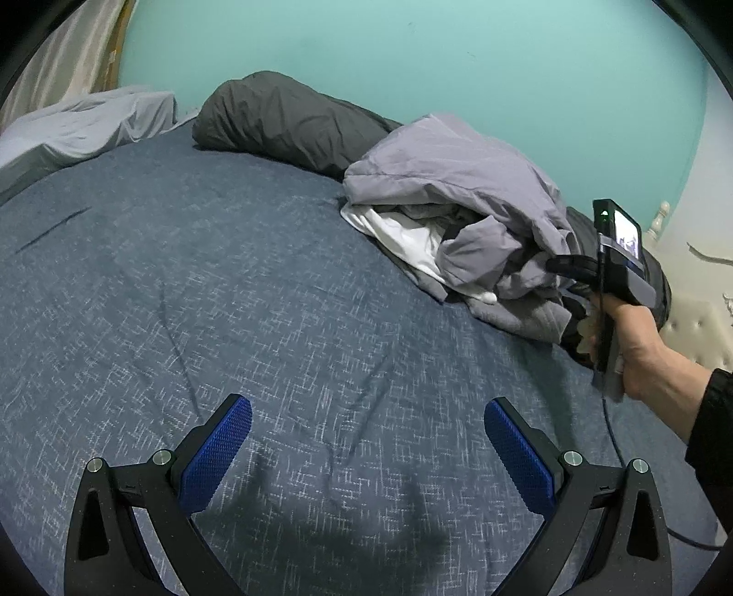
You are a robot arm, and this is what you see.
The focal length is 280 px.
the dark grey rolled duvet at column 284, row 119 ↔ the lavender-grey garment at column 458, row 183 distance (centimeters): 46.7
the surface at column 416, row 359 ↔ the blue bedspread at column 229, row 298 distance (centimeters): 20.9
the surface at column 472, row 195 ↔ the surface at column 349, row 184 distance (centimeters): 21.6
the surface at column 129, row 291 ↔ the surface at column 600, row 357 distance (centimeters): 51.6
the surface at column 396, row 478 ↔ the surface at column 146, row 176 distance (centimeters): 65.7
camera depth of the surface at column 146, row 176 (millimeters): 393
